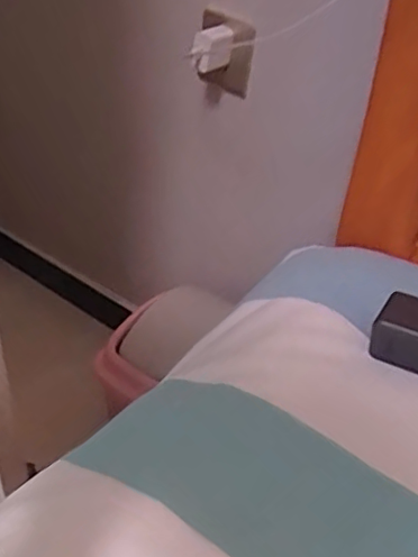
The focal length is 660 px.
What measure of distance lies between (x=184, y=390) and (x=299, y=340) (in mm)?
125

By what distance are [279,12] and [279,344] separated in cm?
58.7

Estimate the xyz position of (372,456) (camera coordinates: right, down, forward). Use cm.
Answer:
(14.1, 15.4, 55.6)

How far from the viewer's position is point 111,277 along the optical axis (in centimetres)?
146.5

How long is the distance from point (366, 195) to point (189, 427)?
0.438 metres

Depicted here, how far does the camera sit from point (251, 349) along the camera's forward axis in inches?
25.93

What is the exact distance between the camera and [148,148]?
1364mm

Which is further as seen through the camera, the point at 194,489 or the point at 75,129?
the point at 75,129

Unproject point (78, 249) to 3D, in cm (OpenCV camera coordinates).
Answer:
(-29.7, -5.9, 150.3)

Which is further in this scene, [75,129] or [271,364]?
[75,129]

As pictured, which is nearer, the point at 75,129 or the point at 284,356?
the point at 284,356

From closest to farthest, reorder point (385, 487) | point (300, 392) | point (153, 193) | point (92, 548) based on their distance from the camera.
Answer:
1. point (92, 548)
2. point (385, 487)
3. point (300, 392)
4. point (153, 193)

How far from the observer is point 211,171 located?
1.253m

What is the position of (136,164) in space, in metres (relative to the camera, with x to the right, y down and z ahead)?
(-0.150, -0.224, 1.395)

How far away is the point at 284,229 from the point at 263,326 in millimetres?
479

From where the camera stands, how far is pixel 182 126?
4.217ft

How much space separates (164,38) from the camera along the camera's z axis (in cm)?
131.6

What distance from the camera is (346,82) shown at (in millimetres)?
911

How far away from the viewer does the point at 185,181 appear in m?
1.308

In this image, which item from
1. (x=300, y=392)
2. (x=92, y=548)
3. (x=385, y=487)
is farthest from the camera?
(x=300, y=392)

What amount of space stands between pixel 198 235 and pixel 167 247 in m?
0.087

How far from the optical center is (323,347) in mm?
657

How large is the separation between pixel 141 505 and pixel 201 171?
0.847 meters
